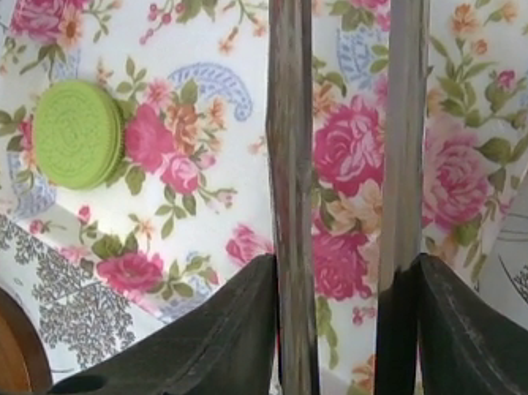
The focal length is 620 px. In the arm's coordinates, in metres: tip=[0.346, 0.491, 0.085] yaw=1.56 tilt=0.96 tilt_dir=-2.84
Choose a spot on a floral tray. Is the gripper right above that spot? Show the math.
Floral tray: at (143, 0)
Spot straight below the gripper: (347, 270)
Error right in the image: about -0.112 m
Error up in the image: about 0.096 m
Image right, in the arm's axes = (cos(yaw), sin(yaw)) = (cos(1.56), sin(1.56)) = (0.011, 1.000)
Image up, in the arm's axes = (-sin(yaw), cos(yaw)) = (-1.000, 0.011)
Move = error right * image right + error up * image up = -0.112 * (0.011, 1.000) + 0.096 * (-1.000, 0.011) = (-0.097, -0.111) m
Target = tip + move = (0.346, 0.491) + (-0.097, -0.111) = (0.249, 0.380) m
Length of the move = sqrt((-0.097)^2 + (-0.111)^2) = 0.147 m
Lined up (within 0.02 m)? 0.147 >= 0.02, so no
